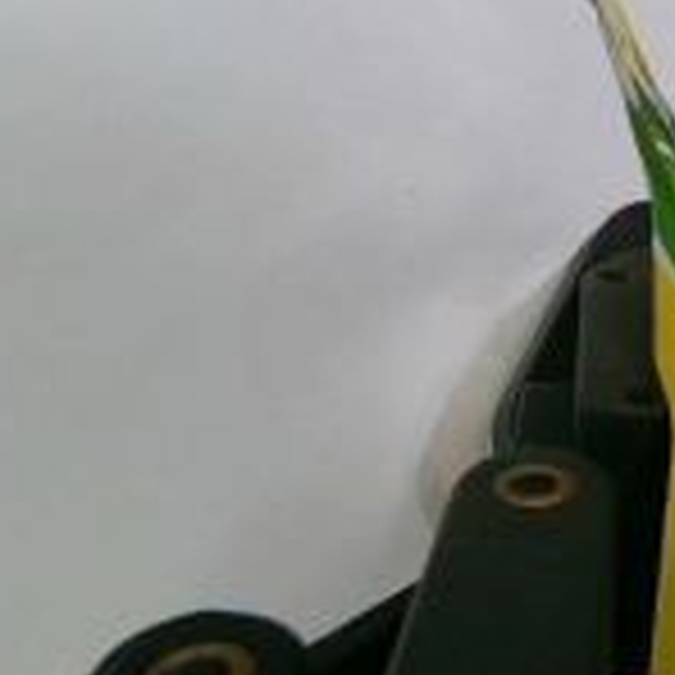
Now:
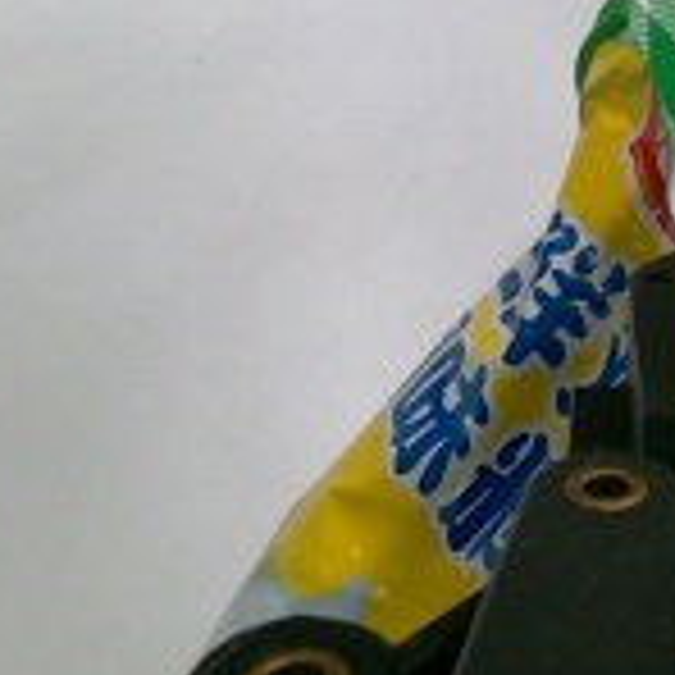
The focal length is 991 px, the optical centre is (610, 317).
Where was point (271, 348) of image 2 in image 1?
out of view
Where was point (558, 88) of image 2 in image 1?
[424, 8]
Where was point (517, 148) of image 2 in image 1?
[345, 97]
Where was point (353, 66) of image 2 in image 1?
[121, 4]
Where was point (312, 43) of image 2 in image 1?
out of view
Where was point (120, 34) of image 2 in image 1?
out of view
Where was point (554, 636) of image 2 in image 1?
on the gripper
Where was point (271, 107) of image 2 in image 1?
out of view
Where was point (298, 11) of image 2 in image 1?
out of view
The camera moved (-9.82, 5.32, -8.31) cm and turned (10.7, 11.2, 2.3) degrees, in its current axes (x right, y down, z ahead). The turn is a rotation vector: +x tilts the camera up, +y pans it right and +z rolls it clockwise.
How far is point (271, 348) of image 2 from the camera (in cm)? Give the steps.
Same point in image 1: out of view, so can't triangulate
Depth ≈ 26.5 cm
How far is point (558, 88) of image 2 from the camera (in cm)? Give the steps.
Same point in image 1: (424, 8)
Lens distortion: small
Without the rotation = (424, 8) rotated by (-10.7, -11.2, -2.3) degrees = (216, 202)
Shift in x = 216 - 558 = -342 px
Pixels from centre = 216 - 610 = -394 px
Depth = (focal length * move right - pixels from centre * move ahead) / shift = (991 * (-9.82) - (-394) * (-8.31)) / (-342) = (-9731.62 - 3274.14) / (-342) = -13005.76 / (-342) = 38.0 cm
